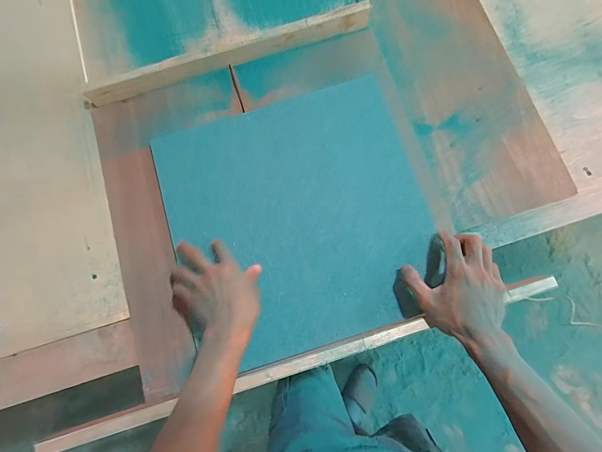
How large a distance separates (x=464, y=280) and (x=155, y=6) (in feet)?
2.391

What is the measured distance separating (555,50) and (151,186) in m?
0.757

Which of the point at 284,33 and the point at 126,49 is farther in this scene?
the point at 126,49

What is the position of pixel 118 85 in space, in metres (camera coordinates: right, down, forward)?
(-0.310, -0.239, 0.569)

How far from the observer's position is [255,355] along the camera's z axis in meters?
0.485

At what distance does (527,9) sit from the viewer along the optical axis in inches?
24.51

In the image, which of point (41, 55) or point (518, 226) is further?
point (41, 55)

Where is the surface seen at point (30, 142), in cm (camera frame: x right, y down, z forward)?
(-45.8, -14.1, 56.7)

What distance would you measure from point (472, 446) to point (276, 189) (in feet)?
4.050

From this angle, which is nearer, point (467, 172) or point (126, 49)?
point (467, 172)

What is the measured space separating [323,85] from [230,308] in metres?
0.412

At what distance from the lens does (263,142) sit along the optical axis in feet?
1.819

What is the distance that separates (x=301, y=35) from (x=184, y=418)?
58.5cm

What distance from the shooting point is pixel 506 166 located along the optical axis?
556 millimetres

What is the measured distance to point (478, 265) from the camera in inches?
17.25

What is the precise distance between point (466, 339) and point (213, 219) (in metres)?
0.392

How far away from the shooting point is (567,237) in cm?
131.9

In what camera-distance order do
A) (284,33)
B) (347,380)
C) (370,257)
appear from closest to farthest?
(370,257)
(284,33)
(347,380)

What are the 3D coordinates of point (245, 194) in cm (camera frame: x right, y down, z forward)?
(-9.0, -5.2, 54.1)

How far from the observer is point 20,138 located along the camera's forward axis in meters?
0.567

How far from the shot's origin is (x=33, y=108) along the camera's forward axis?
57.6cm

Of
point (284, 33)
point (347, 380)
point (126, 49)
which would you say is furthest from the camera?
point (347, 380)

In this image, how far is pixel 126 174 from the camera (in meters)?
0.562
